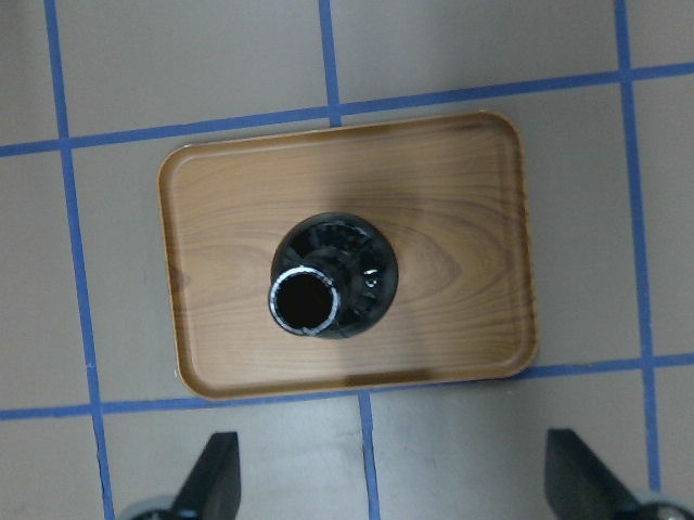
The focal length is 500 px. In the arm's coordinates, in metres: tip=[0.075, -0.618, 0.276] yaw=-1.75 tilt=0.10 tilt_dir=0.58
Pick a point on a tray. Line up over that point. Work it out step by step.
Tray: pixel (439, 183)
Spot straight below the gripper: (386, 316)
Gap right in the image ≈ 0.046 m
Gap up in the image ≈ 0.114 m
Image right, in the arm's axes = (cos(yaw), sin(yaw)) = (cos(-1.75), sin(-1.75)) = (-0.178, -0.984)
Image up, in the arm's axes = (-sin(yaw), cos(yaw)) = (0.984, -0.178)
Move = gap right × image right + gap up × image up = 0.046 × (-0.178, -0.984) + 0.114 × (0.984, -0.178) = (0.104, -0.066) m
Target = tip + move = (0.075, -0.618) + (0.104, -0.066) = (0.179, -0.684) m
Length of the move = √(0.104² + (-0.066)²) = 0.123 m
Lined up before the move (within 0.02 m)? 0.123 ≥ 0.02, so no
